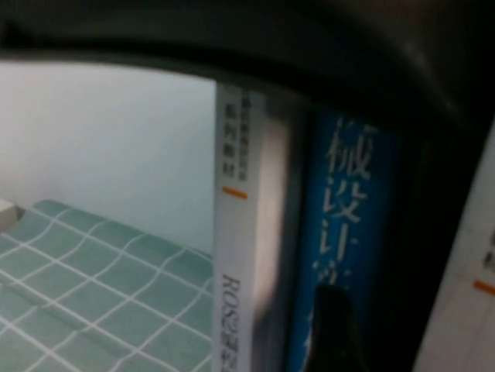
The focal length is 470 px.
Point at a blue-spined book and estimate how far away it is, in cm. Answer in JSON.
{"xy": [354, 155], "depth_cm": 10.3}
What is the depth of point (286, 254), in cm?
12.2
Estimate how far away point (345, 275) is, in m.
0.114
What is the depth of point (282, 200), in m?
0.115
